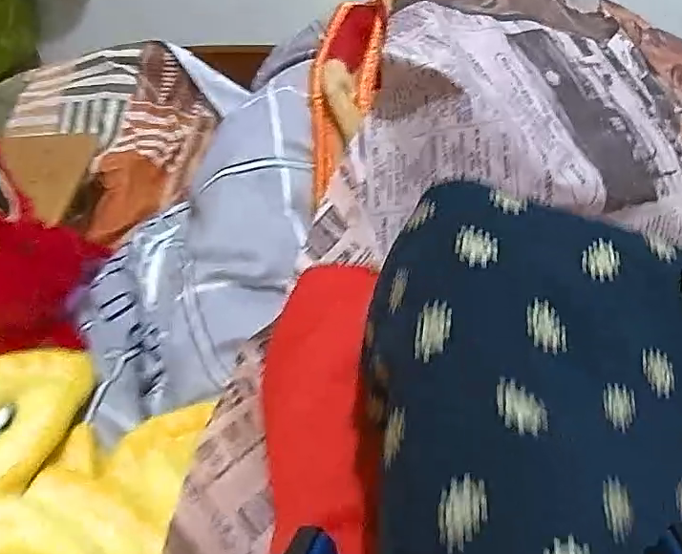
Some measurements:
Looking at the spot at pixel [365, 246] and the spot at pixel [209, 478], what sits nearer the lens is the spot at pixel [209, 478].
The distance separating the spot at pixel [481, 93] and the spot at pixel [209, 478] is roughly 26.5 cm.
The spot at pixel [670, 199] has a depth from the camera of 38.7 cm.
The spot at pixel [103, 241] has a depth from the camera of 57.7 cm.
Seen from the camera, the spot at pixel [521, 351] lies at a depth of 12.0 cm.
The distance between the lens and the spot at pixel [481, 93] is 34.4 cm.
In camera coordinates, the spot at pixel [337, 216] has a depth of 34.5 cm.
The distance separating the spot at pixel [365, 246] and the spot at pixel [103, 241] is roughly 35.1 cm.
